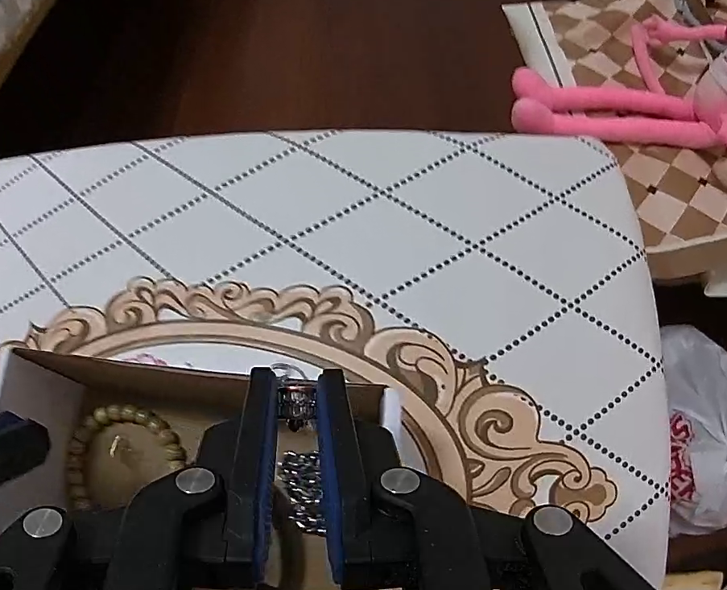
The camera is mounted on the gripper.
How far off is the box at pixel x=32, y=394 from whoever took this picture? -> About 20.3 cm.
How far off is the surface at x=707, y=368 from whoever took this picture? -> About 53.9 cm.
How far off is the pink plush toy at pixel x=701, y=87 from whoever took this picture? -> About 52.4 cm.
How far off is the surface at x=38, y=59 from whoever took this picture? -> About 106.3 cm.
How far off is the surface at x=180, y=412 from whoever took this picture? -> About 24.3 cm.
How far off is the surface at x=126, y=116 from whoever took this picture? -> About 93.4 cm.
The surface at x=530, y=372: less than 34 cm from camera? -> Yep.
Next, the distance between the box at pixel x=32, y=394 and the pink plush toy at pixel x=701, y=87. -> About 78.4 cm.
